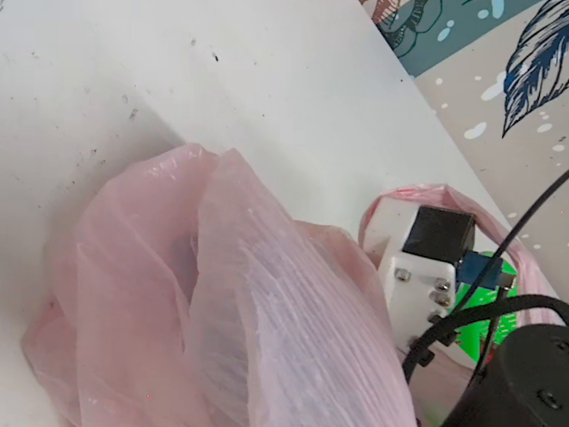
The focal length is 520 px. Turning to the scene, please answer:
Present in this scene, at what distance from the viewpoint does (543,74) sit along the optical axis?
28.66 inches

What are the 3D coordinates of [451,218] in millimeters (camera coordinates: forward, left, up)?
(290, -79, -4)

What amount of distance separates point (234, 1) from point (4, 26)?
0.750 ft

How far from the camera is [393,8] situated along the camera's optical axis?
0.687 m

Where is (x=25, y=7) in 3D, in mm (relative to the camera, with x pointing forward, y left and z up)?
(293, 153, 114)

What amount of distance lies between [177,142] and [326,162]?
186mm

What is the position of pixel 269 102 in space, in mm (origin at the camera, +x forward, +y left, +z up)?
(469, 17, 87)

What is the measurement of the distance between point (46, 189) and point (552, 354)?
0.236 meters

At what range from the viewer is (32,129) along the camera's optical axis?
0.274 meters

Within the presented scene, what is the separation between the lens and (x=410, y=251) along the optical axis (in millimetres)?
284

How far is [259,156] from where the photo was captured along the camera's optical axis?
0.436 m

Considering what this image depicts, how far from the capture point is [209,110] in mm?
403

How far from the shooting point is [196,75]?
401 mm

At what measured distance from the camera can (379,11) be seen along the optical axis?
0.690m

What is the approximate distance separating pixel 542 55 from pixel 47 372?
2.178ft

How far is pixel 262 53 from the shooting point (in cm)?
48.1
